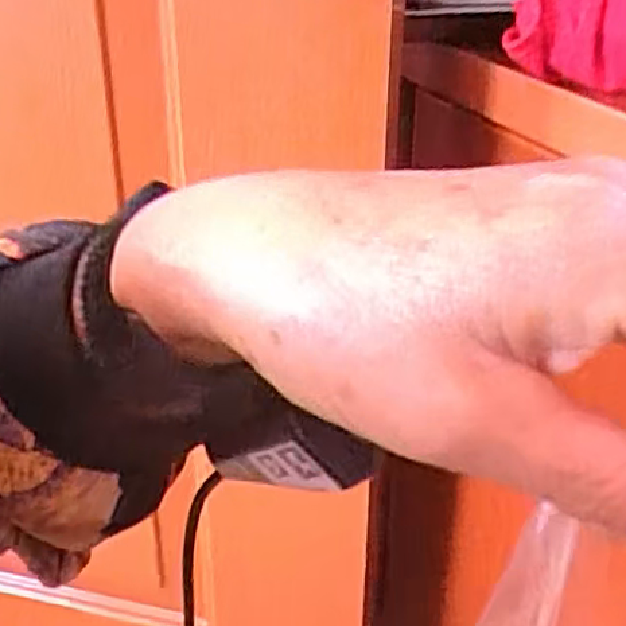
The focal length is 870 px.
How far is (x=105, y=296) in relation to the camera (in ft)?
0.81

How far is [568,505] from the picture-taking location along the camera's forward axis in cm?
18.5

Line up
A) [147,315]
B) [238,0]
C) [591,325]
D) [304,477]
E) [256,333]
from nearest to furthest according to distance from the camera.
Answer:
[591,325], [256,333], [147,315], [304,477], [238,0]

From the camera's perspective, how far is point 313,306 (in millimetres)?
185

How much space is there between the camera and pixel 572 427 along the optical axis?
0.18 metres

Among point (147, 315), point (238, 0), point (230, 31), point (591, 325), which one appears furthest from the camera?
point (230, 31)

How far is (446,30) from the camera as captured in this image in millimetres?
663

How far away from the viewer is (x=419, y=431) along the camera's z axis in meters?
0.18

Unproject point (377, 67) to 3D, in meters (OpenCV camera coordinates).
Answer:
(0.047, -0.175, 0.625)

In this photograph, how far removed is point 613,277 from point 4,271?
21.4 centimetres

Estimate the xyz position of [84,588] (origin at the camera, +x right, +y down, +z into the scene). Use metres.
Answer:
(-0.215, 0.260, 0.828)

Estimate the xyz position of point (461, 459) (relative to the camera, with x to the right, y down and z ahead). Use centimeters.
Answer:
(3.1, 3.1, 18.1)

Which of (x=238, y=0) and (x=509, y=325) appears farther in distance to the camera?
(x=238, y=0)

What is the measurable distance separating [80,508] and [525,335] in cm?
19.6

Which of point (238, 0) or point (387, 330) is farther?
point (238, 0)

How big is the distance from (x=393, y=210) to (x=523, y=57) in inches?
15.28

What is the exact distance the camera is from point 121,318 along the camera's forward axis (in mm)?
244

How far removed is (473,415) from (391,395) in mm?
17

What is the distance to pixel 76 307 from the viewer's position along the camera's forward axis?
259mm

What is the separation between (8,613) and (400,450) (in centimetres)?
80.0

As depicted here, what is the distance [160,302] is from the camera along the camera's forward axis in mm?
225

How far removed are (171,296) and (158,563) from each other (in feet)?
2.01
